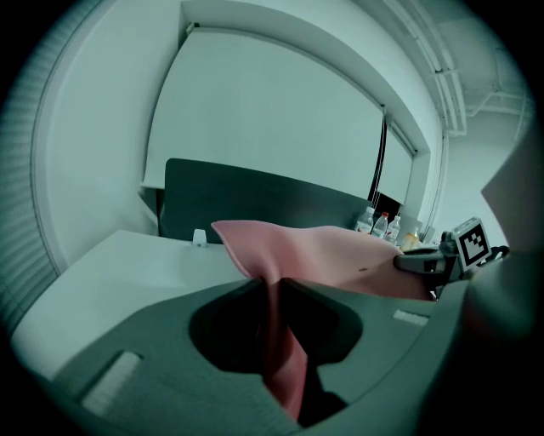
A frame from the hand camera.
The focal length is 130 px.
Give me the range from the camera to the surface at <155, 200>. I need it in inches. Reply in plain English.
Looks like 23.0 inches.
Please report the distance between the lens and the surface at <330, 146>. I need it in inches. Reply in plain English.
It's 22.8 inches away.
Please tell me the depth of the surface at <180, 174> as seen from the camera. I need it in inches. Reply in plain English.
About 11.6 inches from the camera.
Please estimate how far the surface at <155, 200> lies from the surface at <284, 155>. I need it in inches. Reply in plain English.
Approximately 29.2 inches.
